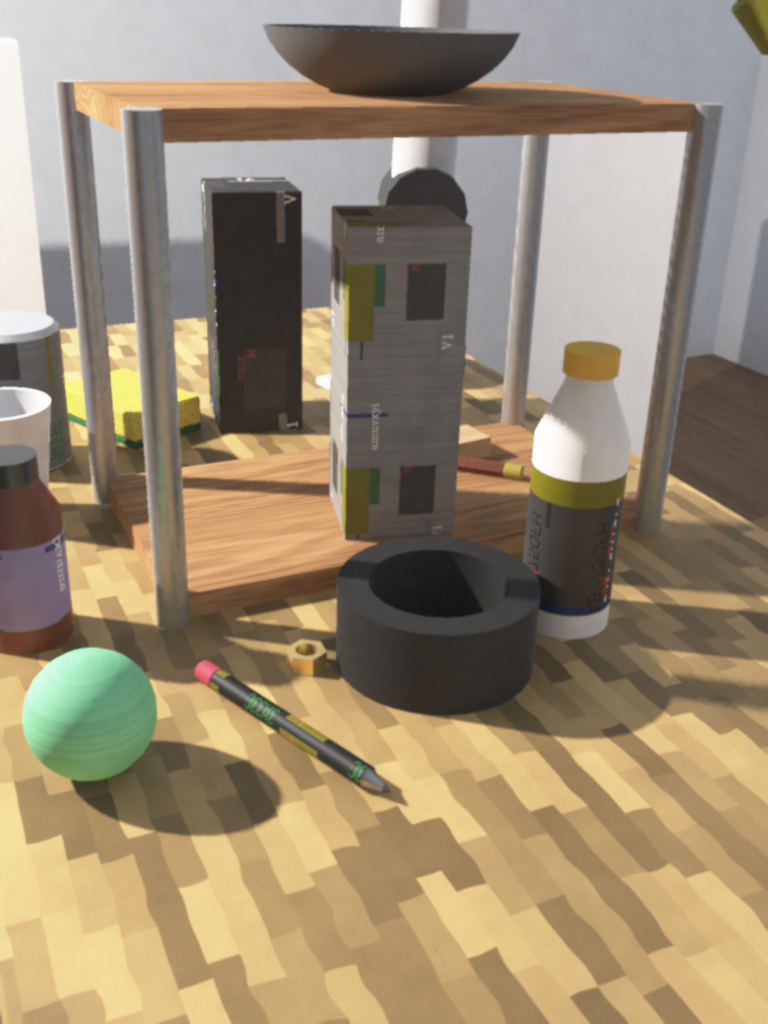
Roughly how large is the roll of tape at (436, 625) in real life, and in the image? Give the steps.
True size ≈ 10.5 cm
Opposite edges: (336, 622), (536, 629)
Size in pixels = √((536 − 336)² + (629 − 622)²) = 200 px
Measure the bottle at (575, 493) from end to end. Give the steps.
True size ≈ 17.0 cm
Opposite edges: (558, 637), (595, 341)
Size in pixels = √((595 − 558)² + (637 − 341)²) = 298 px
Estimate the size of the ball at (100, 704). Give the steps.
True size ≈ 5.9 cm
Opposite edges: (42, 763), (138, 666)
Size in pixels = √((138 − 42)² + (763 − 666)²) = 136 px
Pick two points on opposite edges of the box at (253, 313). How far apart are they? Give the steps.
True size ≈ 20.5 cm
Opposite edges: (251, 177), (256, 431)
Size in pixels = √((256 − 251)² + (431 − 177)²) = 254 px
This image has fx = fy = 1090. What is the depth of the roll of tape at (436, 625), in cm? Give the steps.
Distance = focal length × true size / size in pixels = 1090 × 10.5 / 200 = 57.2 cm
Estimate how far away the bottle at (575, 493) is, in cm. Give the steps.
Distance = focal length × true size / size in pixels = 1090 × 17.0 / 298 = 62.2 cm
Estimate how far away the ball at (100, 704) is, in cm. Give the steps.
Distance = focal length × true size / size in pixels = 1090 × 5.9 / 136 = 47.3 cm
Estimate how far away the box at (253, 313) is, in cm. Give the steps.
Distance = focal length × true size / size in pixels = 1090 × 20.5 / 254 = 88.0 cm
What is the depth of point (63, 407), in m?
0.819
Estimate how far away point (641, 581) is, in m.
0.694
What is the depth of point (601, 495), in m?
0.591
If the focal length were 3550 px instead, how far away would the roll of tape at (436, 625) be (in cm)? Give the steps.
Distance = focal length × true size / size in pixels = 3550 × 10.5 / 200 = 186.4 cm
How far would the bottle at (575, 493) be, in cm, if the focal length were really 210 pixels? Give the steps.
Distance = focal length × true size / size in pixels = 210 × 17.0 / 298 = 12.0 cm
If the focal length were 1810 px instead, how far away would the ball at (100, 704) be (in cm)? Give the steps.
Distance = focal length × true size / size in pixels = 1810 × 5.9 / 136 = 78.5 cm
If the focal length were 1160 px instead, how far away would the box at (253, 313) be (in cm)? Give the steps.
Distance = focal length × true size / size in pixels = 1160 × 20.5 / 254 = 93.6 cm
